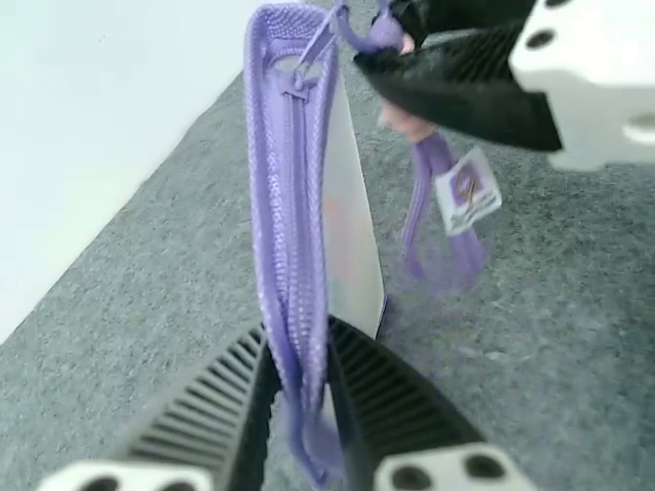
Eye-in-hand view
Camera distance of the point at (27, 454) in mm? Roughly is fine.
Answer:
360mm.
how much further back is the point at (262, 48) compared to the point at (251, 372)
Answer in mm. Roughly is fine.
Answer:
41mm.
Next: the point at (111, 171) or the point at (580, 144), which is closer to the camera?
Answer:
The point at (580, 144).
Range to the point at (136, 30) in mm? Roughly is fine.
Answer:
470mm.
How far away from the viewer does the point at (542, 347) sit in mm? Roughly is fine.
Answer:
267mm.
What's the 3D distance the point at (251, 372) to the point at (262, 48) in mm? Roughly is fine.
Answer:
96mm.
